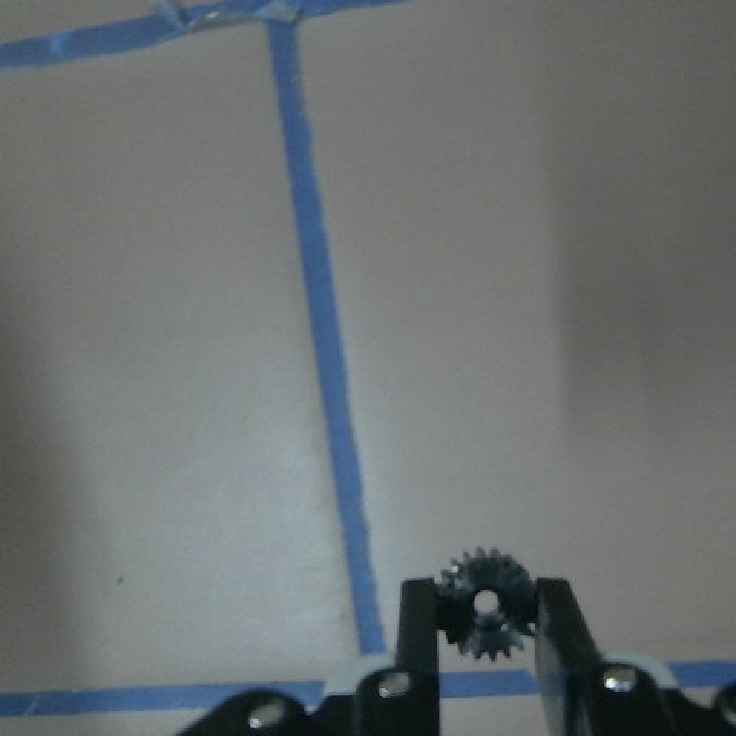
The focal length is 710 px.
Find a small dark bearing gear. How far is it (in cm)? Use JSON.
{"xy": [485, 591], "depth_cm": 14.9}
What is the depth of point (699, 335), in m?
0.230
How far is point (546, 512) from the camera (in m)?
0.244
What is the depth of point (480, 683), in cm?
25.6
